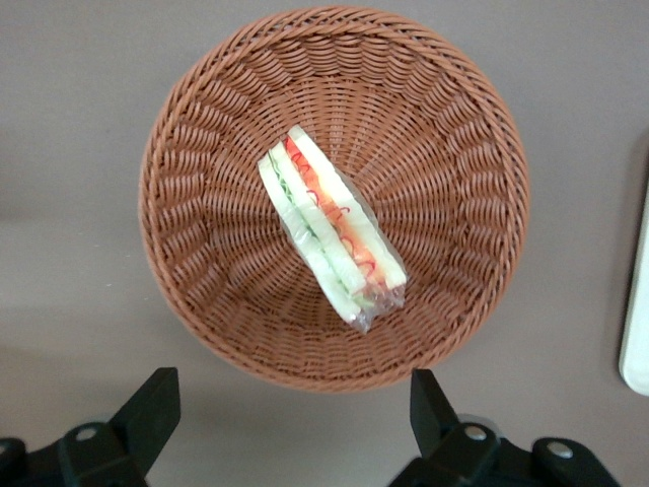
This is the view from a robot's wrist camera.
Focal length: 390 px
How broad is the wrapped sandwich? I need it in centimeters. approximately 5.5 centimeters
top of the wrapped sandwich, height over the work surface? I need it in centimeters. approximately 12.8 centimeters
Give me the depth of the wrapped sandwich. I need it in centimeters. approximately 25.7 centimeters
